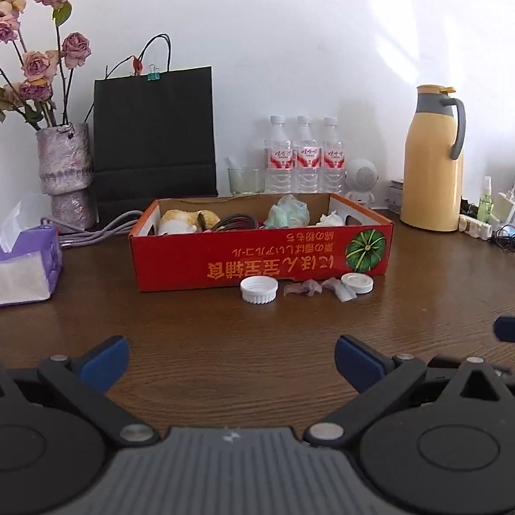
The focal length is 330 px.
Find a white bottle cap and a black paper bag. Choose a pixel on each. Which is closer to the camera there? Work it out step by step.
White bottle cap: at (256, 289), depth ≈ 35.2 cm
Black paper bag: at (153, 128), depth ≈ 59.7 cm
Depths: 35.2 < 59.7
Answer: white bottle cap
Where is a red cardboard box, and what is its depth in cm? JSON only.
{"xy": [203, 259], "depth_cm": 37.1}
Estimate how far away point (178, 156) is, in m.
0.617
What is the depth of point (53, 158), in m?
0.584
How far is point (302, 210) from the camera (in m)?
0.540
